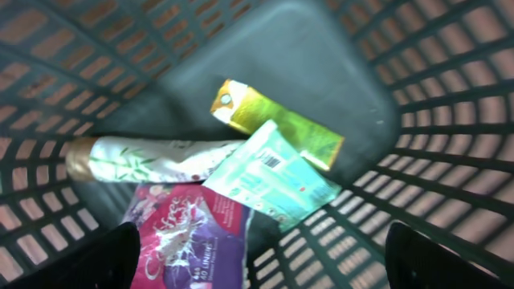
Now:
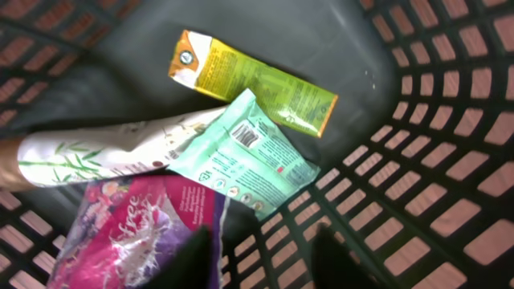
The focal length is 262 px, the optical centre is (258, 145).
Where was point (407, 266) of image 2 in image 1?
hidden
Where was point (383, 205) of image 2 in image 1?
[389, 212]
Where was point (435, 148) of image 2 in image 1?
[431, 171]
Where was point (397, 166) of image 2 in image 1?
[400, 187]
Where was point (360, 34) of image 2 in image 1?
[367, 79]
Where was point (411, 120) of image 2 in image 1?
[410, 148]
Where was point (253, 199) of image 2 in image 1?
[277, 213]
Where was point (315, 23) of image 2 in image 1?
[330, 70]
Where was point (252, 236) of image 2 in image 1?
[271, 250]
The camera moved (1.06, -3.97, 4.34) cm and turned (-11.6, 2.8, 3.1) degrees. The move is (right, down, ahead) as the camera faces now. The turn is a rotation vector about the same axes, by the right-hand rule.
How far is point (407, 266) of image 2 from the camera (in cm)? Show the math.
Match in image 1: hidden, so can't triangulate
Estimated depth ~ 15.4 cm
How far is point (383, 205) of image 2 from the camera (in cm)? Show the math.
Match in image 1: (389, 212)
Lens distortion: small
With the camera's turn undone = (389, 212) rotated by (11.6, -2.8, -3.1) degrees = (372, 150)
Parallax in y = 150 - 205 = -55 px
Pixels from centre = 150 - 145 = 5 px
Depth = (focal length * move down - pixels from centre * move ahead) / parallax = (262 * (-3.97) - 5 * 4.34) / (-55) = (-1040.14 - 21.7) / (-55) = -1061.84 / (-55) = 19.3 cm
